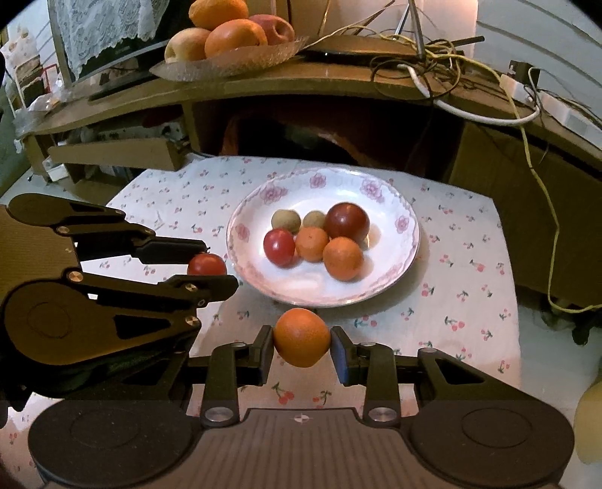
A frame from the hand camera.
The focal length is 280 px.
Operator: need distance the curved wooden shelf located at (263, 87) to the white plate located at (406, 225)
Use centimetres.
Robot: The white plate located at (406, 225) lies at a distance from the curved wooden shelf located at (263, 87) of about 24.2 cm.
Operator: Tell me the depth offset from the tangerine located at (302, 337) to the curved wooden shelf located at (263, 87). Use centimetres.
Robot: The front-to-back separation from the tangerine located at (302, 337) back to the curved wooden shelf located at (263, 87) is 16.8 cm.
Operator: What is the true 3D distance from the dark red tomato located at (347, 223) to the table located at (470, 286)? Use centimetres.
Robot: The distance separating the dark red tomato located at (347, 223) and the table located at (470, 286) is roughly 13.4 cm.
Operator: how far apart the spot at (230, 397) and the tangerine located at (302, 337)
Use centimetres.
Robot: In the real scene, the spot at (230, 397) and the tangerine located at (302, 337) are separated by 6.8 cm, point to point.
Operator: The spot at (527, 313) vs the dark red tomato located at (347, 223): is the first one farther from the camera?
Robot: yes
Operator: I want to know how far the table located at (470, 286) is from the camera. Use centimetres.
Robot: In this image, the depth of the table located at (470, 286) is roughly 23.3 cm.
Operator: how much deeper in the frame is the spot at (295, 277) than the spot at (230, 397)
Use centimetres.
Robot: The difference in camera distance, the spot at (295, 277) minus the spot at (230, 397), is 18.9 cm.
